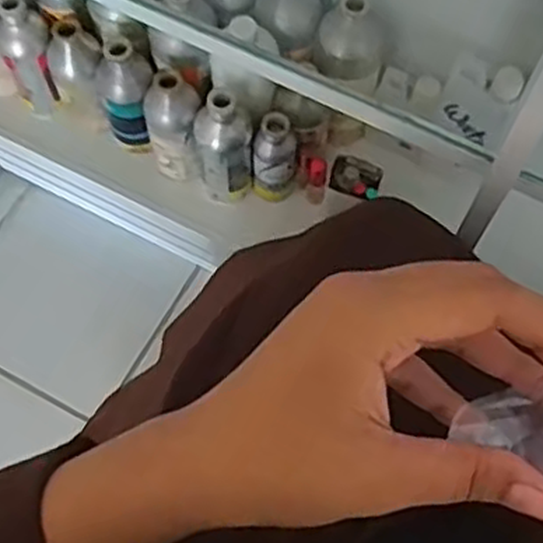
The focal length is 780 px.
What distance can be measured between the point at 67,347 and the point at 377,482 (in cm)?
110.8

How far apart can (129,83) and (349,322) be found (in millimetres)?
797

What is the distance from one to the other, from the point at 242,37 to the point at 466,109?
281mm

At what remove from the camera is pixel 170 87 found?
93.2 cm

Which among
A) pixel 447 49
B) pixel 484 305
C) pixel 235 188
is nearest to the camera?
pixel 484 305

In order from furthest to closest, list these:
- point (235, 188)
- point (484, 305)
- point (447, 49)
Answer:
1. point (235, 188)
2. point (447, 49)
3. point (484, 305)

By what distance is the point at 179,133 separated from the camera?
98.5cm

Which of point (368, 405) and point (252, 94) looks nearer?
point (368, 405)

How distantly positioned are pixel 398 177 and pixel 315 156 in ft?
0.395

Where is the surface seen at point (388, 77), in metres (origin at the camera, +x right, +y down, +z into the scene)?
(0.152, -0.251, 1.008)

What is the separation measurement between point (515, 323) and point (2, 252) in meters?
1.074

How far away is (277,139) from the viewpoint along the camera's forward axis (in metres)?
0.944

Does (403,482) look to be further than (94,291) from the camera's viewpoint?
No

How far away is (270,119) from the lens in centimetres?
94.8

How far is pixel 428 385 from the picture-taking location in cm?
32.1

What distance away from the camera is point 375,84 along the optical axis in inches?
40.00

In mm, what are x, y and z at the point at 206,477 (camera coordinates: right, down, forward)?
(-21, 68, 262)

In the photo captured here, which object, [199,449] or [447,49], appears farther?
[447,49]

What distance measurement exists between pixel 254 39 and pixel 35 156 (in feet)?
1.500

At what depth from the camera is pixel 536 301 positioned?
251 millimetres

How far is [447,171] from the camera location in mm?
1029

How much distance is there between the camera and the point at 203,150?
0.984 m

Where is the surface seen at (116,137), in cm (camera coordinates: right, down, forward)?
(-21.1, -18.4, 108.6)
